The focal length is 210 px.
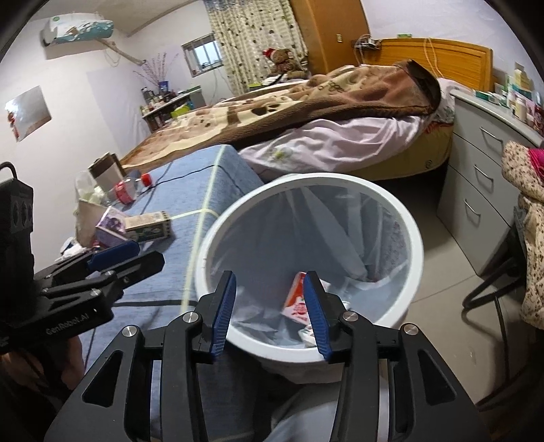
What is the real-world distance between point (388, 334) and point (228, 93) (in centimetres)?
286.1

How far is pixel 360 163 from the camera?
21.36 inches

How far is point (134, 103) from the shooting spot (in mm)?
1826

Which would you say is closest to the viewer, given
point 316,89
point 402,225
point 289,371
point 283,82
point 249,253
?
point 289,371

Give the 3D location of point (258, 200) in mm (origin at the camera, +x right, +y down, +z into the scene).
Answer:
(-11, -36, 288)

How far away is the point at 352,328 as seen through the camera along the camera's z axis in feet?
0.226

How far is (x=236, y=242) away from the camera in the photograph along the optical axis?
0.274m

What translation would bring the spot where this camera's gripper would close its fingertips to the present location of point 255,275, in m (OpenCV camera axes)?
(-0.016, 0.033, 0.159)

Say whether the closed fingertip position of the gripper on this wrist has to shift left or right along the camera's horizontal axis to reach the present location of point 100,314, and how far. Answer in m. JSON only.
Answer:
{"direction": "left", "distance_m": 0.093}

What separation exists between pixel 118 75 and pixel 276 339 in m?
2.818

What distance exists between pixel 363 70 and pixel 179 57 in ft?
8.046

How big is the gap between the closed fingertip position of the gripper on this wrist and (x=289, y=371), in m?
0.081

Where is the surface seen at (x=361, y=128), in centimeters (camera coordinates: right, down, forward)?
(28.4, -29.2, 53.5)

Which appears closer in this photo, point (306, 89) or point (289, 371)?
point (289, 371)

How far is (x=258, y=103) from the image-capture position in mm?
963

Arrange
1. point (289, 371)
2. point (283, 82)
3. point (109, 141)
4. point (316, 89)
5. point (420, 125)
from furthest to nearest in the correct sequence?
point (283, 82)
point (109, 141)
point (316, 89)
point (420, 125)
point (289, 371)

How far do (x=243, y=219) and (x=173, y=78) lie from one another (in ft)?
9.464

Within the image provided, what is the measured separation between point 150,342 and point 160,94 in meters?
3.011

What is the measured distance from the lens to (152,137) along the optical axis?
1.191 meters

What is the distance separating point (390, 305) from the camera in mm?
167

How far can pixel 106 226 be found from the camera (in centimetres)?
24.5

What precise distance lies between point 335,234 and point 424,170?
0.605m

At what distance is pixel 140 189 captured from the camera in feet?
1.468

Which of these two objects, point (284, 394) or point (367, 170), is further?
point (367, 170)

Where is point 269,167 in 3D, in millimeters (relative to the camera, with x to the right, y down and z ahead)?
(7, -165, 578)

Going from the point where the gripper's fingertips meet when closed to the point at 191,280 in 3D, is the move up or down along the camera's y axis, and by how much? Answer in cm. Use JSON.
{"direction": "down", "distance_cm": 2.3}

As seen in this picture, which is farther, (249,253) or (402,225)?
(249,253)
